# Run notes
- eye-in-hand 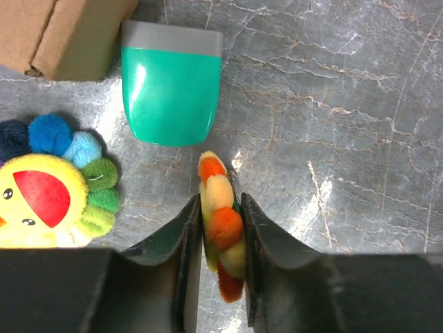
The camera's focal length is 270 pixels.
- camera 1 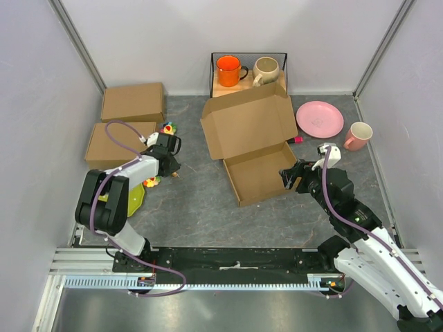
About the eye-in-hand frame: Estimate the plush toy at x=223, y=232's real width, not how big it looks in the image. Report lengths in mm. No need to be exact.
17
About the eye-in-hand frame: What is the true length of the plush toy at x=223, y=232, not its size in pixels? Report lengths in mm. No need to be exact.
63
